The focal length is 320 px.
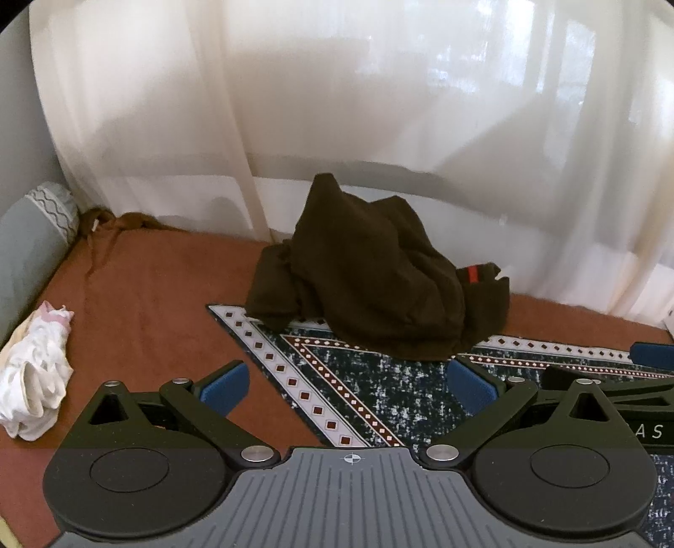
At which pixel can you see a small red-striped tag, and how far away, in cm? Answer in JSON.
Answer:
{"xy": [473, 274], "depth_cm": 38.5}

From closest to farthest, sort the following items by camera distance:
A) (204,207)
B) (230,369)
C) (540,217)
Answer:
(230,369) → (540,217) → (204,207)

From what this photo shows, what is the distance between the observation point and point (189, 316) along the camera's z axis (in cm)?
37.5

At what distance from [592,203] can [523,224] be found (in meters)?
0.12

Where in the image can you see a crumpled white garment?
(34,380)

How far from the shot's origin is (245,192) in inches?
18.10

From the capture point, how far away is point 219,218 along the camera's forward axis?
1.670 feet

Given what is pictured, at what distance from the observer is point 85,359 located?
0.30 meters

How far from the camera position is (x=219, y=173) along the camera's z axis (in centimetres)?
44.4

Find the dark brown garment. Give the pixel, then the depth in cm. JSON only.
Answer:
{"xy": [371, 278], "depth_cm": 34.1}

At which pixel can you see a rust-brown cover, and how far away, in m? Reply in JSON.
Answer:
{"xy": [148, 304], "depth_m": 0.385}

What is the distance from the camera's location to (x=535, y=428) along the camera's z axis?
0.06 m

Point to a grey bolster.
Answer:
(38, 236)

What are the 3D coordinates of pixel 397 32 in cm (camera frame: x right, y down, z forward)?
(5.5, -29.3, 27.4)

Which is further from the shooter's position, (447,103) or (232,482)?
(447,103)

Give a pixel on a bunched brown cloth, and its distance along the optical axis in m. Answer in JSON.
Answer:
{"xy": [110, 219], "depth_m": 0.536}

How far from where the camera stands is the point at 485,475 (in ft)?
0.16

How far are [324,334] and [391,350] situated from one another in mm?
80

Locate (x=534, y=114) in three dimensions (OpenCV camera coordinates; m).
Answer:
(0.225, -0.210, 0.295)

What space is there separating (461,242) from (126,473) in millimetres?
453

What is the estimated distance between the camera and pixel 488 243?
423 mm

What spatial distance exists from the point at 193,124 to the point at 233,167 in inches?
3.82

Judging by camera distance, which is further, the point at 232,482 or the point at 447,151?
the point at 447,151
